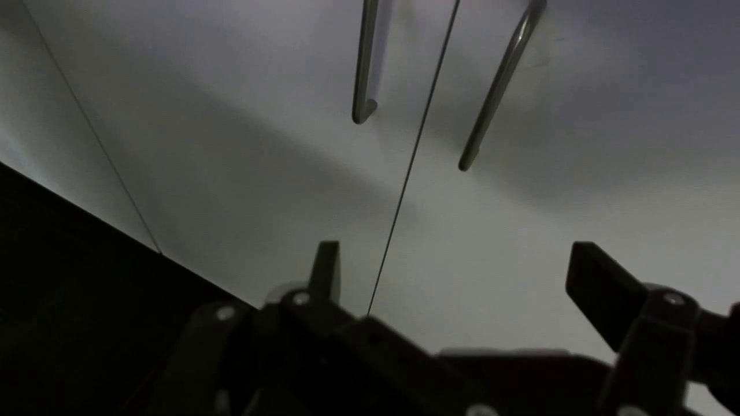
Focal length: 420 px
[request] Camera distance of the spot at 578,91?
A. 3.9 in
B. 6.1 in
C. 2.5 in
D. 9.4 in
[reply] D. 9.4 in
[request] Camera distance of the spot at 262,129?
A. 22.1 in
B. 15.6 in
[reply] B. 15.6 in
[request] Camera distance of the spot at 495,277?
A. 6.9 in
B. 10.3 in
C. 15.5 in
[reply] C. 15.5 in
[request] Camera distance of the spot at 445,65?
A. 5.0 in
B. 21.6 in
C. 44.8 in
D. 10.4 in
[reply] D. 10.4 in
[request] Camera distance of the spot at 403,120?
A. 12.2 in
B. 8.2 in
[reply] A. 12.2 in
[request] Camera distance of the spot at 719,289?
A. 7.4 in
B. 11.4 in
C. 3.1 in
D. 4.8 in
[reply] B. 11.4 in
